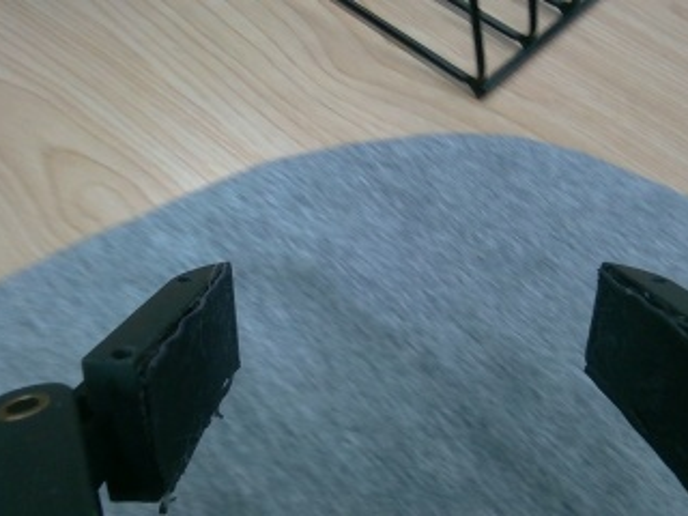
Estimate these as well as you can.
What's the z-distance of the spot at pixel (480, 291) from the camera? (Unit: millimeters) 131mm.
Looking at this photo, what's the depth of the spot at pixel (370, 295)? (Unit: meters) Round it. 0.13m.
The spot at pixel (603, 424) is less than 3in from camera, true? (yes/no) No.
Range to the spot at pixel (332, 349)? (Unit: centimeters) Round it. 12cm.
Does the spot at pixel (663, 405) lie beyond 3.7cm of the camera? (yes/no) Yes.
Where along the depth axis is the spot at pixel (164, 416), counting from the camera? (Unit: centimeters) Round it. 6cm.
